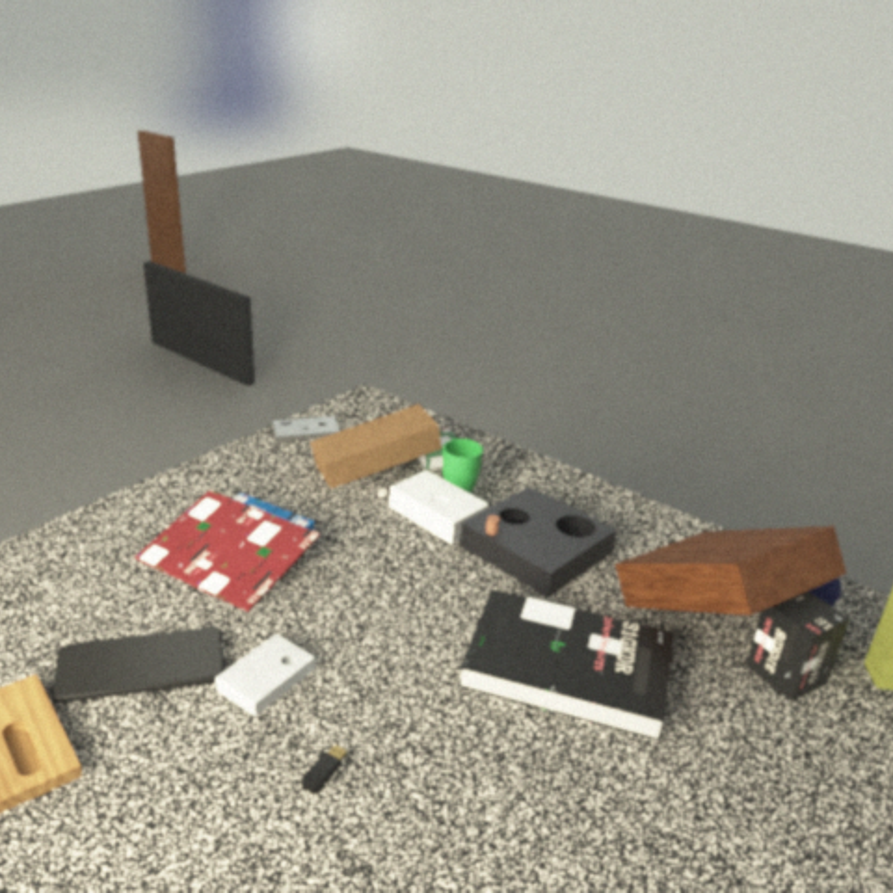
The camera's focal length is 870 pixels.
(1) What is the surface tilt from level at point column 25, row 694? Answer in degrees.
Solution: 0
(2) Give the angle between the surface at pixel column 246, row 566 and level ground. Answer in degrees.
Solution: 11
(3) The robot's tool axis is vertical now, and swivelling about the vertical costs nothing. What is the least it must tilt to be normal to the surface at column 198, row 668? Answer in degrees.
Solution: 1
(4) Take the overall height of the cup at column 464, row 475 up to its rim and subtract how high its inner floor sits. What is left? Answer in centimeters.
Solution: 5.5
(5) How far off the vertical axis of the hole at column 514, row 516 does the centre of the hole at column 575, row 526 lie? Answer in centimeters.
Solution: 6.7
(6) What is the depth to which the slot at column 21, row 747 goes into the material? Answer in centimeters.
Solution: 1.0
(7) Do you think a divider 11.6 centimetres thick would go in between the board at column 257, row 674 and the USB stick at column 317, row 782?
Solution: nope
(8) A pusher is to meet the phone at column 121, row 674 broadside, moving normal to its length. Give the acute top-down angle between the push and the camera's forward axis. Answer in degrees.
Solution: 16
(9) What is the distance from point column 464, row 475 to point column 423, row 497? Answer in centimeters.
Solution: 6.2
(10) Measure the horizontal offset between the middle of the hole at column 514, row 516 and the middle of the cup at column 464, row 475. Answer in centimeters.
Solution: 11.4
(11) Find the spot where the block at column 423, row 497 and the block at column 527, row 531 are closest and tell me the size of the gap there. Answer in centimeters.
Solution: 0.9
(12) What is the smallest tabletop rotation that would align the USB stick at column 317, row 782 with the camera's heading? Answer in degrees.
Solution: 26
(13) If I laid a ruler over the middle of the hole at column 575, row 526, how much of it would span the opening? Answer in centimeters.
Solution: 4.4
